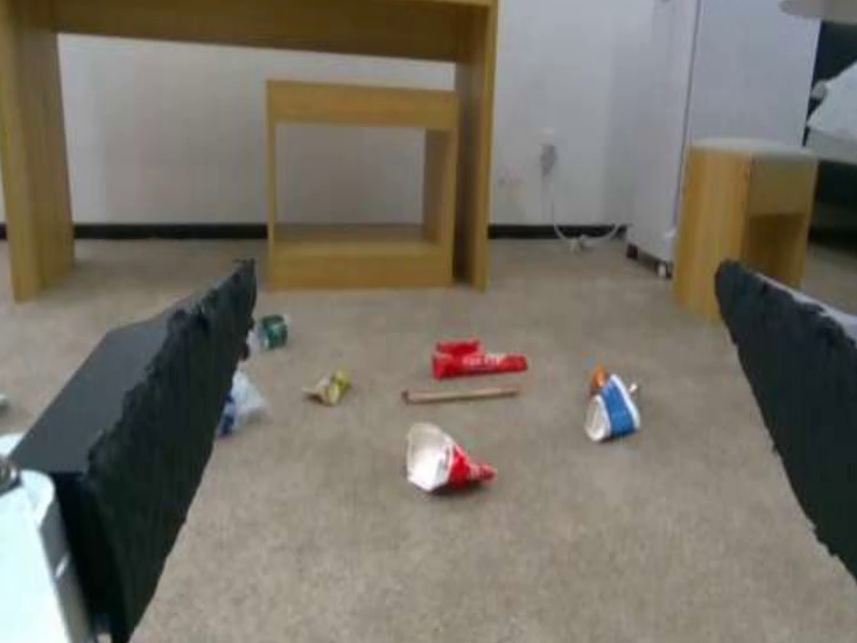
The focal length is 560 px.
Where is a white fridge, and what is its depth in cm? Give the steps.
Pixel: (731, 60)
Edge pixels: (650, 74), (807, 100)
Size in the image = sqrt((807 - 650)^2 + (100 - 74)^2) = 159 px
Physical size ≈ 59.6 cm
Depth = focal length * physical size / size in the image = 560 * 59.6 / 159 = 209.9 cm
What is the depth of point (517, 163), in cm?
252.1
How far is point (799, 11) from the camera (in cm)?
158.1
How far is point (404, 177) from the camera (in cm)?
238.8
